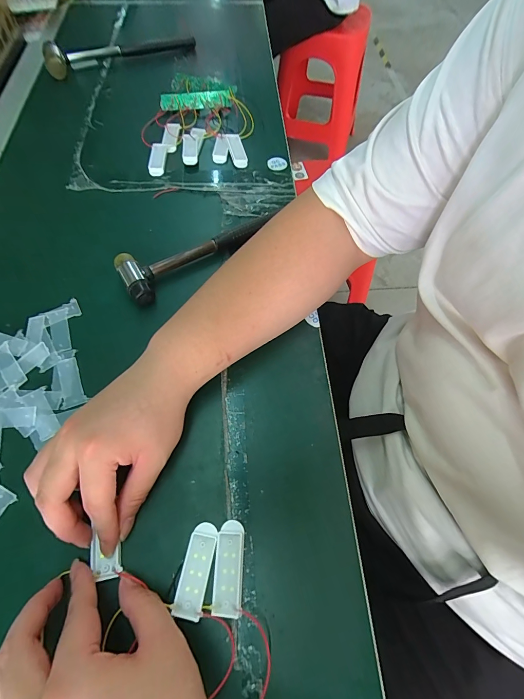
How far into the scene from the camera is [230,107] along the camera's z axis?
508 millimetres

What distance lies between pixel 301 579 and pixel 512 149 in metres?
0.323

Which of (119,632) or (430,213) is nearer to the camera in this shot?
(119,632)

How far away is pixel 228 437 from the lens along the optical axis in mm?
288

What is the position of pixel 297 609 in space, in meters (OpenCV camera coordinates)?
(0.026, 0.187, 0.236)

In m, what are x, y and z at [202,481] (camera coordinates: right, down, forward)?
(-0.049, 0.109, 0.270)

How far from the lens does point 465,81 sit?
223mm

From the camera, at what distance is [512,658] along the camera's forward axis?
29.7cm

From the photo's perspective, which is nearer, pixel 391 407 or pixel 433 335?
pixel 433 335

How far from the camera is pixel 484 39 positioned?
213 mm

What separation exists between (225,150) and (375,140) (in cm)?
26.2

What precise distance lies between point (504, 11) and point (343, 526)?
369mm

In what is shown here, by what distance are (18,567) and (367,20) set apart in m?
1.873

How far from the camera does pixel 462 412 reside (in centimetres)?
25.7

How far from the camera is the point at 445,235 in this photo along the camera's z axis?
0.262 meters

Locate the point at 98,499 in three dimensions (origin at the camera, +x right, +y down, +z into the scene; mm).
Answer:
(-110, 101, 221)

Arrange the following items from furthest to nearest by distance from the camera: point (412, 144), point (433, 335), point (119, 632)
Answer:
1. point (433, 335)
2. point (412, 144)
3. point (119, 632)

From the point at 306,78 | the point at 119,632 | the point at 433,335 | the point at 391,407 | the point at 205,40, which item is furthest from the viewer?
the point at 306,78

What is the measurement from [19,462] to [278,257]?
0.914 feet

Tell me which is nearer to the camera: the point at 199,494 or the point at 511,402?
the point at 511,402

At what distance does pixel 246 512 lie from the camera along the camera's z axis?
0.856 feet

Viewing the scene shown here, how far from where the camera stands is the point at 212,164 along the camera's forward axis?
0.456m

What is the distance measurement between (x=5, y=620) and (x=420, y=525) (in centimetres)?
33.7
